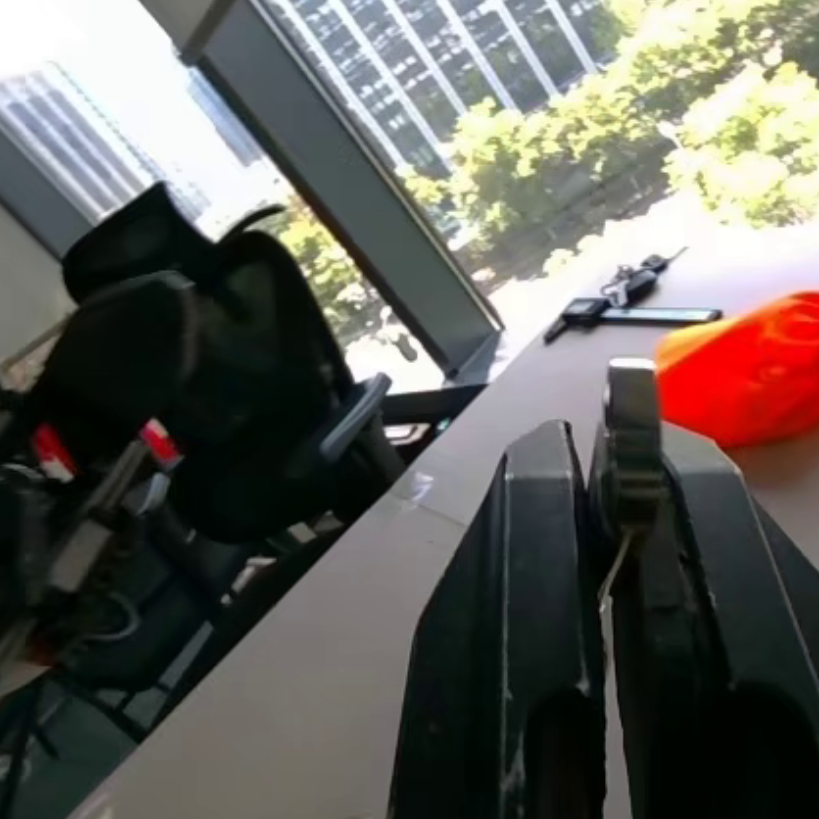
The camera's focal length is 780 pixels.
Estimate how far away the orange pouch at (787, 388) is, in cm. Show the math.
Real span ≈ 8.3 cm
Edge pixels: (761, 307), (802, 434)
Span in the image = sqrt((802 - 761)^2 + (434 - 307)^2) = 133 px
Depth = focal length * real span / span in the image = 780 * 8.3 / 133 = 48.7 cm
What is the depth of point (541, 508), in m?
0.08
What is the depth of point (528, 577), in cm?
6.9
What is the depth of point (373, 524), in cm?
78.7
